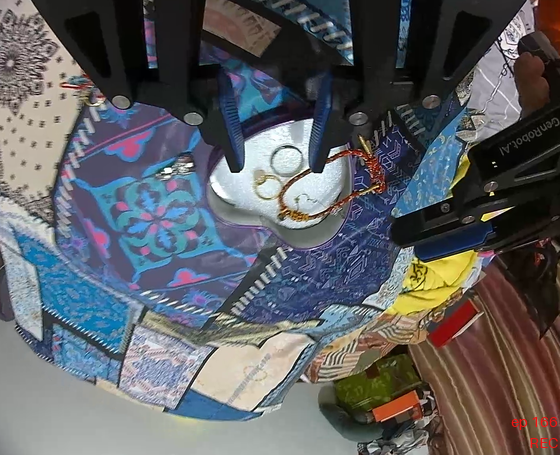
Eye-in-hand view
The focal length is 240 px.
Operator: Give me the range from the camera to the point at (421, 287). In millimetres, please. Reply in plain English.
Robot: The distance between the lens and the point at (421, 287) is 414 mm.
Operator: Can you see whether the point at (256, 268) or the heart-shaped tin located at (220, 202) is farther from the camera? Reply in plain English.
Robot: Looking at the point at (256, 268) and the heart-shaped tin located at (220, 202), the one further back is the point at (256, 268).
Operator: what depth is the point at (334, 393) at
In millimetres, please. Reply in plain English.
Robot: The estimated depth of the point at (334, 393) from the camera is 1444 mm.
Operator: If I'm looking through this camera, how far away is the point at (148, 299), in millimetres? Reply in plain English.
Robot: Measured from the camera, the point at (148, 299) is 227 mm away.
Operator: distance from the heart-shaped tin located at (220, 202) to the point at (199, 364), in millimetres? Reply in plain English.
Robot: The straight-line distance between the heart-shaped tin located at (220, 202) and the point at (199, 364) is 449 mm.
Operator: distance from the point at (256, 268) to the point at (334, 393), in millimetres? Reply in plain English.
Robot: The distance from the point at (256, 268) to the point at (334, 393) is 1741 mm.
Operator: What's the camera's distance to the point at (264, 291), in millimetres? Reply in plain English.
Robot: The distance from the camera to the point at (264, 291) is 242 mm.
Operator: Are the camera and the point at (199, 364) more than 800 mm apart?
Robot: No.
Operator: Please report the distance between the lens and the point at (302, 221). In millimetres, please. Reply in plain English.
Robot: From the look of it, the point at (302, 221) is 181 mm from the camera.
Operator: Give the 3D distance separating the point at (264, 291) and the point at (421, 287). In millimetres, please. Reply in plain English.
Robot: The point at (264, 291) and the point at (421, 287) are 347 mm apart.
